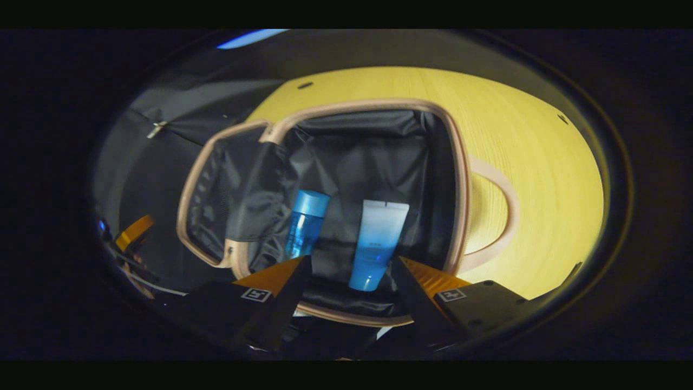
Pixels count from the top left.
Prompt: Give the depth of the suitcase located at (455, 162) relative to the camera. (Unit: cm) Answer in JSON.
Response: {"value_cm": 13.3}

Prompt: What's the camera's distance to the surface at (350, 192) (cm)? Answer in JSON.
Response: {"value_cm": 22.8}

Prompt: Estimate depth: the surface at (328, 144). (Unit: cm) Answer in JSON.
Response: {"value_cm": 24.0}

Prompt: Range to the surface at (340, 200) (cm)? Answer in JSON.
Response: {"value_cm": 23.0}

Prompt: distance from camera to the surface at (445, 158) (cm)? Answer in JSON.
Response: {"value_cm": 15.4}

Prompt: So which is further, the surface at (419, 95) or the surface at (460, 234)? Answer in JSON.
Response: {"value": "surface at (419, 95)"}

